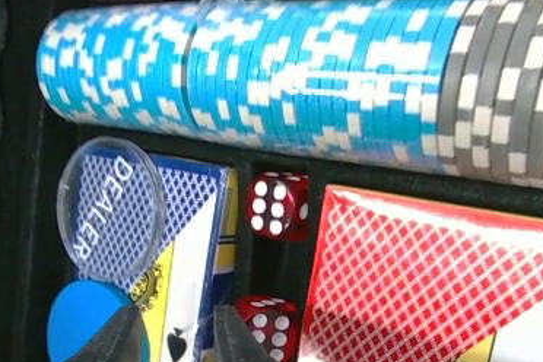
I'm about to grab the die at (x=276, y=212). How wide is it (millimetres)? ~17 millimetres
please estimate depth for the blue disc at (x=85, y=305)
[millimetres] ~208 millimetres
